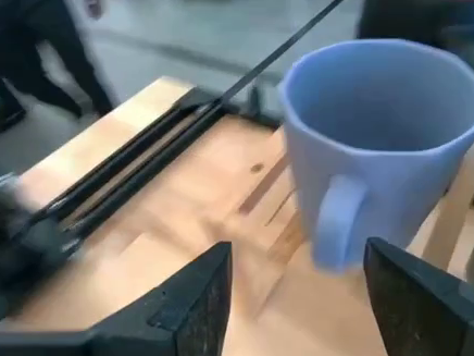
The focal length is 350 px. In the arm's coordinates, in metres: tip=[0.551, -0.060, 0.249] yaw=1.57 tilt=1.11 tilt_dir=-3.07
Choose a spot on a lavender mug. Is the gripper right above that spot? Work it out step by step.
Lavender mug: at (381, 120)
Where the gripper would land: below the image
Error right in the image ≈ 0.052 m
Error up in the image ≈ 0.113 m
Image right, in the arm's axes = (cos(yaw), sin(yaw)) = (cos(1.57), sin(1.57)) = (0.001, 1.000)
Image up, in the arm's axes = (-sin(yaw), cos(yaw)) = (-1.000, 0.001)
Move = error right × image right + error up × image up = 0.052 × (0.001, 1.000) + 0.113 × (-1.000, 0.001) = (-0.113, 0.052) m
Target = tip + move = (0.551, -0.060) + (-0.113, 0.052) = (0.438, -0.008) m
Length of the move = √((-0.113)² + 0.052²) = 0.124 m
Lined up (within 0.02 m)? 0.124 ≥ 0.02, so no
